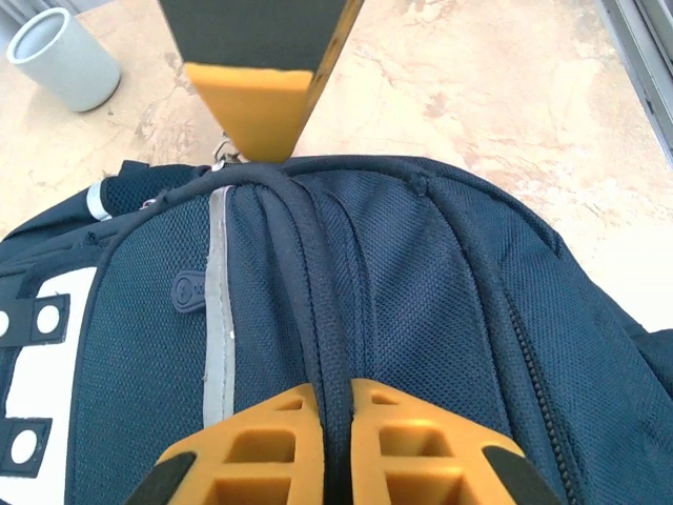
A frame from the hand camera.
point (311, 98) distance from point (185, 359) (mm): 94
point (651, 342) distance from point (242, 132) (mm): 160
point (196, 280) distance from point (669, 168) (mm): 264
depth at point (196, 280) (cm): 14.2
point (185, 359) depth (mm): 138
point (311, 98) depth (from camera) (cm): 11.8
